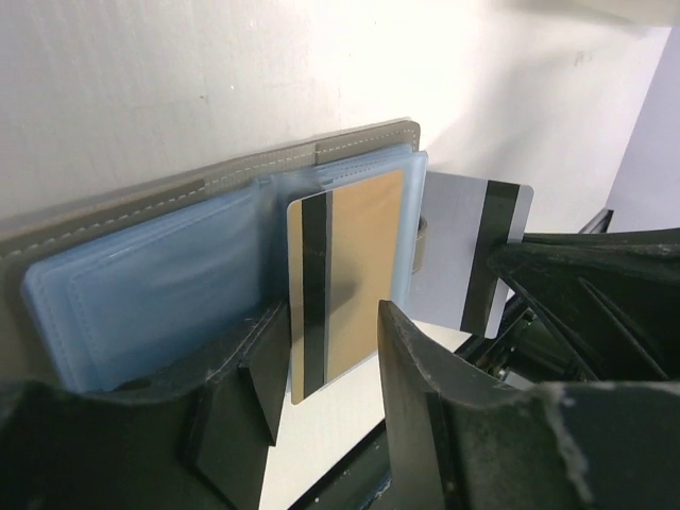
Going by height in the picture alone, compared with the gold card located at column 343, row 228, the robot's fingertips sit lower.
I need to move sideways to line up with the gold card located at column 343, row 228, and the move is 4 mm right.
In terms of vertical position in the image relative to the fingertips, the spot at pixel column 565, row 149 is further up.
